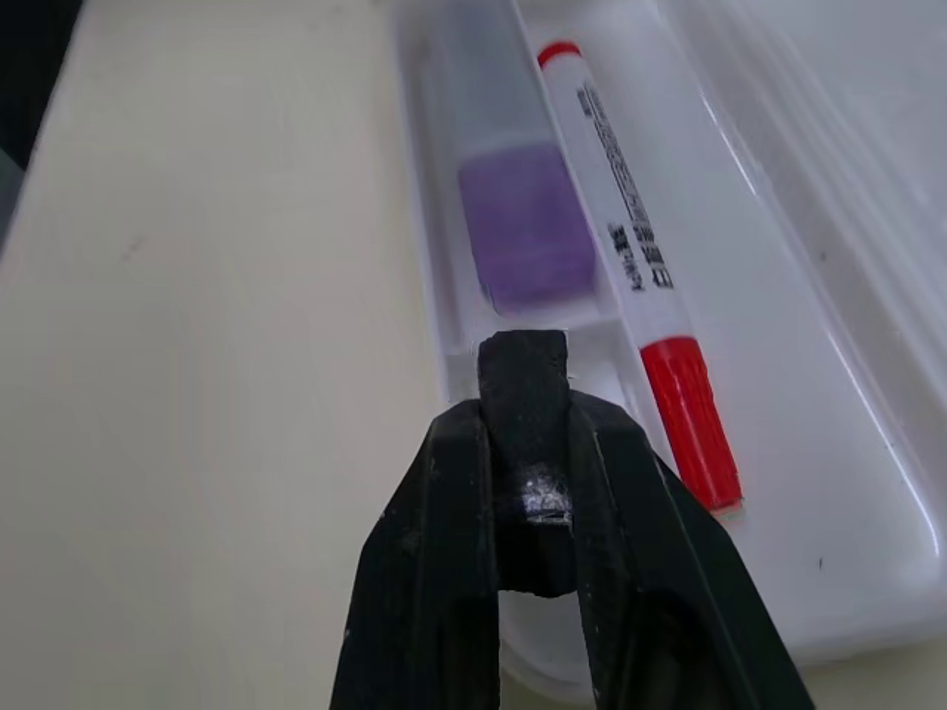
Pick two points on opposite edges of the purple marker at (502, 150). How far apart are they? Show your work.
Real size: about 2.6 cm
Edge pixels: (453, 164), (556, 136)
Size in pixels = sqrt((556 - 453)^2 + (164 - 136)^2) = 107 px
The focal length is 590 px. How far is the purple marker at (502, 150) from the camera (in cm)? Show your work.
Distance = focal length * real size / size in pixels = 590 * 2.6 / 107 = 14.3 cm
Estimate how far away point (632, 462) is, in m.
0.072
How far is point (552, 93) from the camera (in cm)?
15.7
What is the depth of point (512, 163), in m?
0.139
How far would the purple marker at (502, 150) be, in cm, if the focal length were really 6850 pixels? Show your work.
Distance = focal length * real size / size in pixels = 6850 * 2.6 / 107 = 166.4 cm
